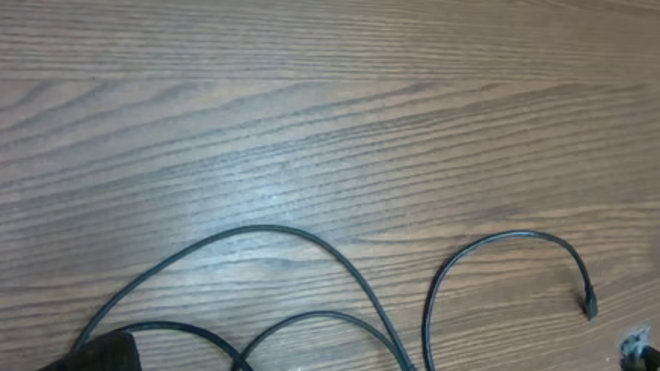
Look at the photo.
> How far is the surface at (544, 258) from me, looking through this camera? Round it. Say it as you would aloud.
Forty-one centimetres.
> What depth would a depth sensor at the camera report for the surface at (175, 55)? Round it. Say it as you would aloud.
Thirty-five centimetres.
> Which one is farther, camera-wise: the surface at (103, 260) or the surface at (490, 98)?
The surface at (490, 98).
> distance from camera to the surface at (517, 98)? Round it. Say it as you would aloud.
Forty-three centimetres.
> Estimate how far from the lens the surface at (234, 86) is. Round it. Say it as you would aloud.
Thirty-six centimetres.
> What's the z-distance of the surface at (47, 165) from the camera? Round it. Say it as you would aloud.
Thirty-one centimetres.
